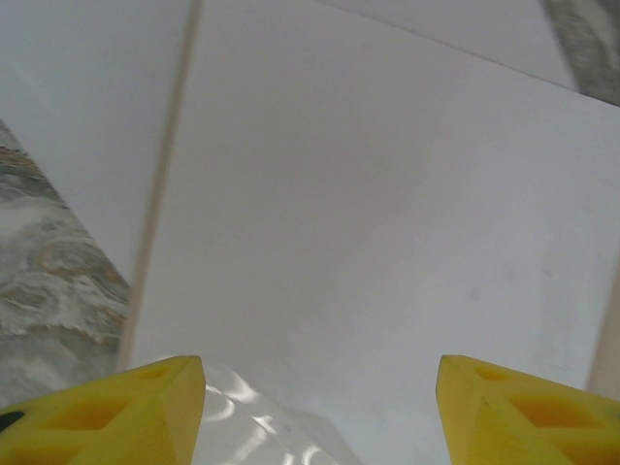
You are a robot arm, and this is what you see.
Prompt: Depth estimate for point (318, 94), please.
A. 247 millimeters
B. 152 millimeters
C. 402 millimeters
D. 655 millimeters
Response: B

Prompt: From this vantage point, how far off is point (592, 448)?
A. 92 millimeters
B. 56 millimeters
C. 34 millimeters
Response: B

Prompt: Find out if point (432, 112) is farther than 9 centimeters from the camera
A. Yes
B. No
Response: A

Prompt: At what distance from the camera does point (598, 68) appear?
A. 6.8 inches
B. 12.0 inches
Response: A

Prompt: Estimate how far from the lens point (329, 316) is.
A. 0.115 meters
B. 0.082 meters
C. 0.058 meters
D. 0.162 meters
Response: D

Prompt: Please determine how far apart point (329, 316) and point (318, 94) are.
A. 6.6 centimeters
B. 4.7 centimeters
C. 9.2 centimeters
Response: C

